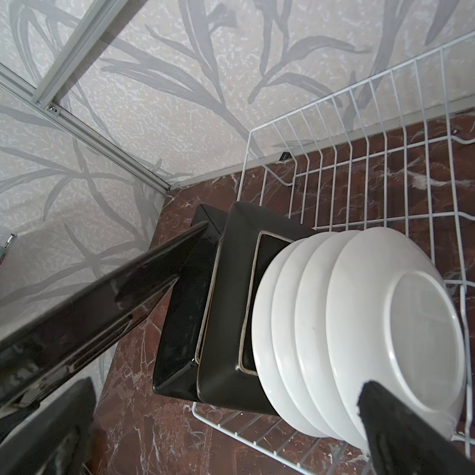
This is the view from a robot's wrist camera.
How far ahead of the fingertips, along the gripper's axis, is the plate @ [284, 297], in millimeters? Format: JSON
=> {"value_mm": 142}
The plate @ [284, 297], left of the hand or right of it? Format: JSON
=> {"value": "right"}
